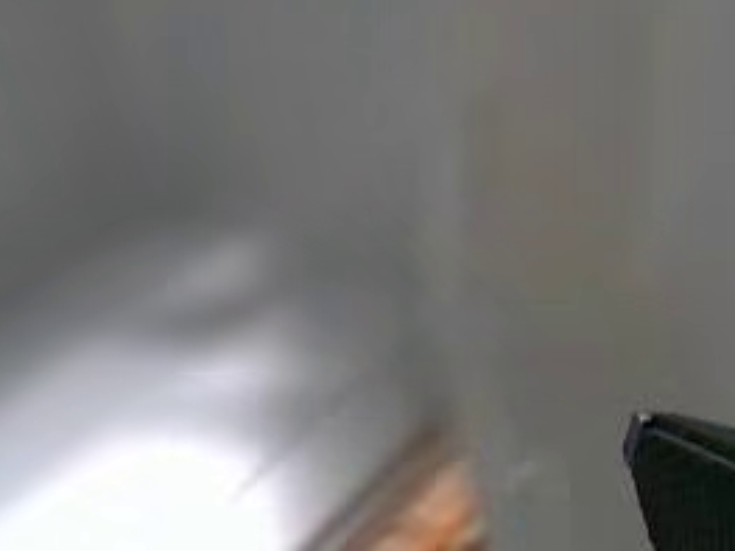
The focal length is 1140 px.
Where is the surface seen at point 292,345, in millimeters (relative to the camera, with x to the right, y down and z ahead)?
(-29, 27, 427)

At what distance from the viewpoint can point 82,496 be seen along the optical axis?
36.7 centimetres

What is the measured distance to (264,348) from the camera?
1.397 feet

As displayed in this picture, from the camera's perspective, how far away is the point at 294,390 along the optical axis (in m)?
0.407

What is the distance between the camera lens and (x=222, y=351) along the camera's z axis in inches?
16.75

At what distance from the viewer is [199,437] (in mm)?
389

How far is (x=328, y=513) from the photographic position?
14.30 inches

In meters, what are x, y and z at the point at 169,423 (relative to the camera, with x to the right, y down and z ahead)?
(-0.070, 0.053, 0.395)

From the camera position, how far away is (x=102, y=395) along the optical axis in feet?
1.335

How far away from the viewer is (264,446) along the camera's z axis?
385 millimetres

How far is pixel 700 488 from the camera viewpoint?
0.096m
